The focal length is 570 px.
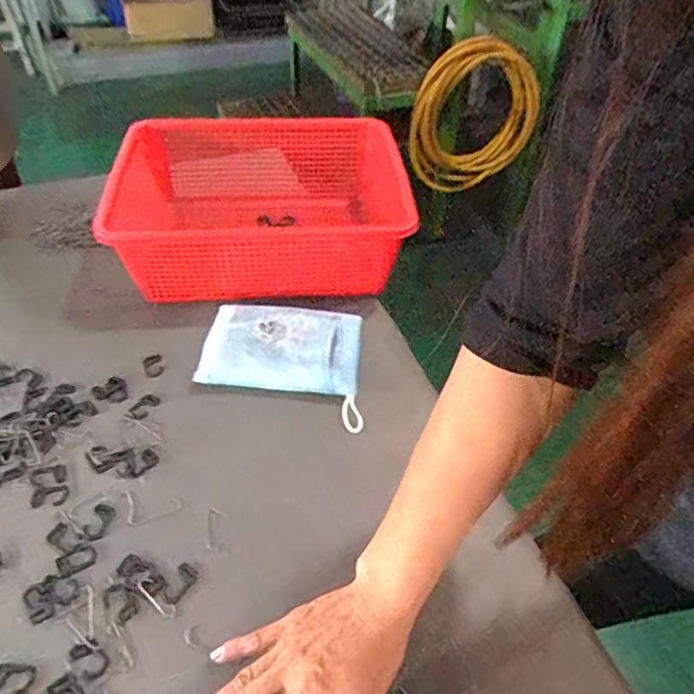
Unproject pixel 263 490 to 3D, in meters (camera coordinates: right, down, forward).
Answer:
(-0.075, 0.130, 0.518)

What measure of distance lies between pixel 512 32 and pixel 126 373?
1521 millimetres

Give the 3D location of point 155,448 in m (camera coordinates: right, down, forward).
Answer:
(-0.182, 0.096, 0.542)

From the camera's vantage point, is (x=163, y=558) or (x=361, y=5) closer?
(x=163, y=558)

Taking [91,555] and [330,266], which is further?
[330,266]

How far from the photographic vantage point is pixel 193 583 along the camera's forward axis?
454 millimetres

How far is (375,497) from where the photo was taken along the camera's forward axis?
510 millimetres

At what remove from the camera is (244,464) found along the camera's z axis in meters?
0.53

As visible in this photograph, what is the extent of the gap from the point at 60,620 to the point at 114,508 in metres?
0.09

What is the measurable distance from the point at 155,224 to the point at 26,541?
1.562 ft

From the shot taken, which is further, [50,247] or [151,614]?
[50,247]

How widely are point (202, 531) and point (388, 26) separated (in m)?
2.59

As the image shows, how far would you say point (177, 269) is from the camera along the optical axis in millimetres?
635

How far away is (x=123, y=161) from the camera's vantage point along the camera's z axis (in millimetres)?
750

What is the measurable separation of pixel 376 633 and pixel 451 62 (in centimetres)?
152.6

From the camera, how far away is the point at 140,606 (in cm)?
44.2

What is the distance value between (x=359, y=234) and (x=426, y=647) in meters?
0.41

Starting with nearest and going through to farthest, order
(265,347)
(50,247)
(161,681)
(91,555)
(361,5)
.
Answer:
(161,681) → (91,555) → (265,347) → (50,247) → (361,5)

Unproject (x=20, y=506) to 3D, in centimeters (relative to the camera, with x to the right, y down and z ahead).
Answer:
(-28.2, 13.8, 49.5)

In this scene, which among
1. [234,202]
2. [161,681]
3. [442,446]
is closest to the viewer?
[442,446]

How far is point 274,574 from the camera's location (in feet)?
1.52

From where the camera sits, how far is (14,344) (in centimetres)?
61.1

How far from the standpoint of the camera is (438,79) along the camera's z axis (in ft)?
5.08
